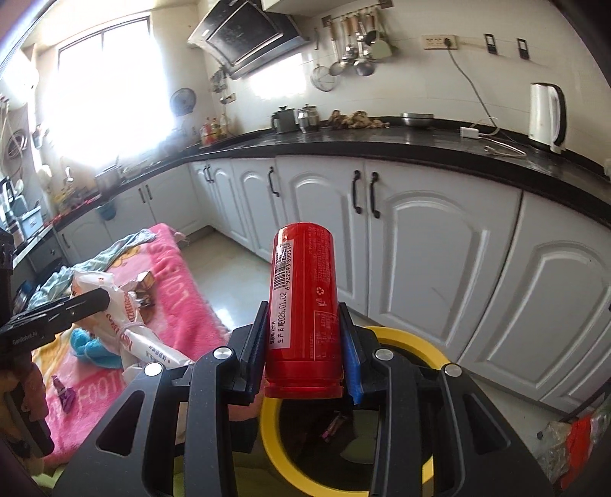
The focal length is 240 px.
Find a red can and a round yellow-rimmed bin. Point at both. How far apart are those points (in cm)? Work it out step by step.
Red can: at (304, 347), depth ≈ 9.1 cm
Round yellow-rimmed bin: at (393, 337), depth ≈ 32.8 cm
Offset across the image ≈ 16.8 cm
Depth offset = 32.8 - 9.1 = 23.7 cm
Total distance = √(offset across the image² + depth offset²) = √(16.8² + 23.7²) = 29.1 cm
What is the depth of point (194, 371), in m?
0.067
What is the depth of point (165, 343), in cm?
31.6
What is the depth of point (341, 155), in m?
0.587
